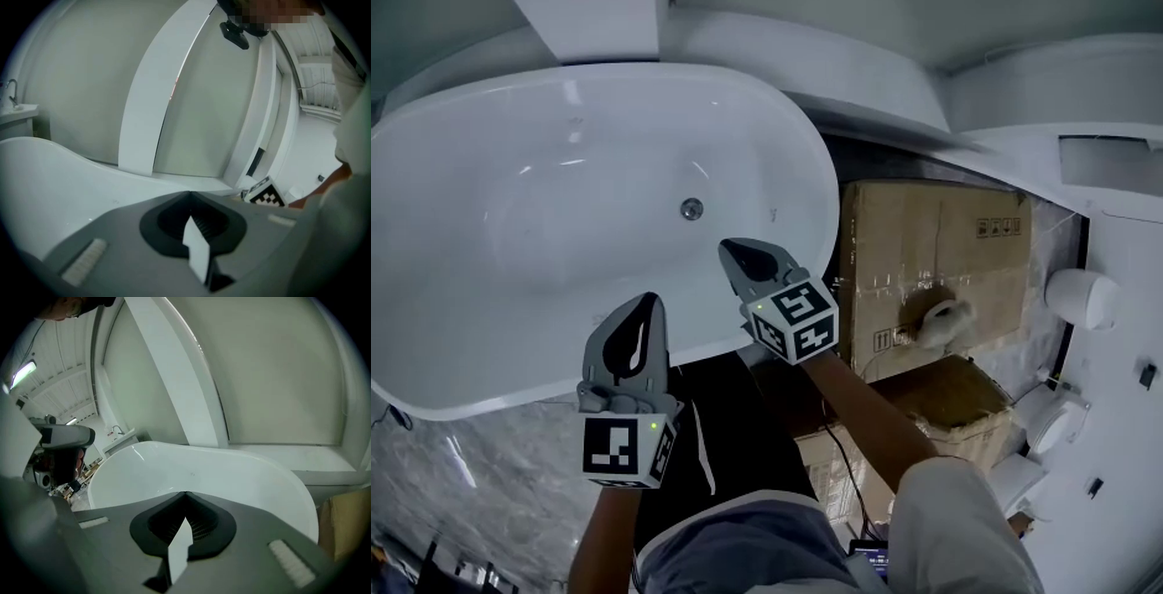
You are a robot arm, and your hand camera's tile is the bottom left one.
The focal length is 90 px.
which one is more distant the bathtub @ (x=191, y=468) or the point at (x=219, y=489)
From the camera's viewpoint, the farther of the bathtub @ (x=191, y=468) and the point at (x=219, y=489) is the bathtub @ (x=191, y=468).

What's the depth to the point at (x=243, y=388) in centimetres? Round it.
From the viewpoint of this photo, the point at (x=243, y=388) is 37 cm away.

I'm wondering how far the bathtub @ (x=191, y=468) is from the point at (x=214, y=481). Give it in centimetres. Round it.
The point at (x=214, y=481) and the bathtub @ (x=191, y=468) are 19 cm apart.

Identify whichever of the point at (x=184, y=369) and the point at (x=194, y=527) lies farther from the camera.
Given the point at (x=184, y=369) and the point at (x=194, y=527), the farther one from the lens is the point at (x=184, y=369).

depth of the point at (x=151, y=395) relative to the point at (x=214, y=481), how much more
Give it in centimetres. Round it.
The extra depth of the point at (x=151, y=395) over the point at (x=214, y=481) is 24 cm.

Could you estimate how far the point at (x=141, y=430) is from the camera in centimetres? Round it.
In this image, the depth of the point at (x=141, y=430) is roughly 127 cm.

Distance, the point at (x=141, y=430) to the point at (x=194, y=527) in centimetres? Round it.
A string stretched from the point at (x=141, y=430) to the point at (x=194, y=527) would measure 143 cm.

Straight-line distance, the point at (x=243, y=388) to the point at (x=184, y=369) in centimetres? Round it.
distance from the point at (x=243, y=388) to the point at (x=184, y=369) is roughly 33 cm

